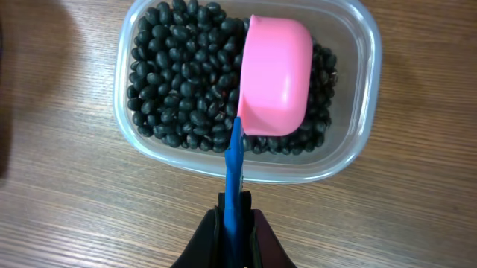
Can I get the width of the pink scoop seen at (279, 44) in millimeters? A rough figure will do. 38 mm
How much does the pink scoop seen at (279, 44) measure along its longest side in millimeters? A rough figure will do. 67 mm
